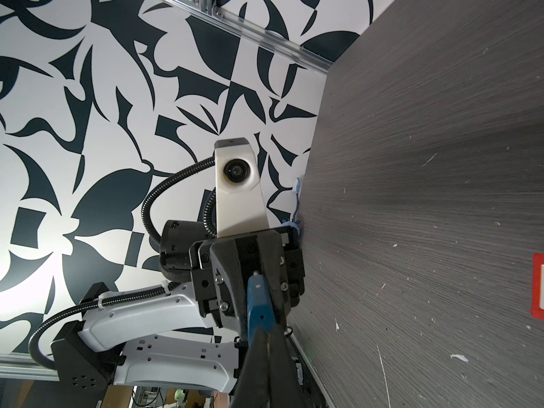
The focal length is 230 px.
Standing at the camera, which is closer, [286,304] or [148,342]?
[286,304]

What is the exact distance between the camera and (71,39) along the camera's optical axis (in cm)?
60.9

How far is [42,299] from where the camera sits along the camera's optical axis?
24.14 inches

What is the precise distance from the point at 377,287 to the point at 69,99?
33.37 inches

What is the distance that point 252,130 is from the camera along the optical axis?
748mm

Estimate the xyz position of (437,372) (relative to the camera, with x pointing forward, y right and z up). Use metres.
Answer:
(0.238, 0.173, -0.165)

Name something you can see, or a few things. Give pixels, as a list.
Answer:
- ribbed black hose [143,215]

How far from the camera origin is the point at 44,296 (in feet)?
2.02

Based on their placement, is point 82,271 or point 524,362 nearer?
point 524,362

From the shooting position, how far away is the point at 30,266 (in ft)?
1.98

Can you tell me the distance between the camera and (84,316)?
0.32m

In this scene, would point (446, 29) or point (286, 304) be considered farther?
point (446, 29)

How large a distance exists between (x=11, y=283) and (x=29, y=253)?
0.09m

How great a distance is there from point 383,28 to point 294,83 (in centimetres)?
33.2

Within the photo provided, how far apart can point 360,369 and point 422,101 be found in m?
0.38

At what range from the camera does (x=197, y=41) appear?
0.69m

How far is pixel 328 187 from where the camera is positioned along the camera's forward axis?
21.95 inches

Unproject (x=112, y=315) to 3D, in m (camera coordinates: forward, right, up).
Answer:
(0.312, -0.222, -0.144)
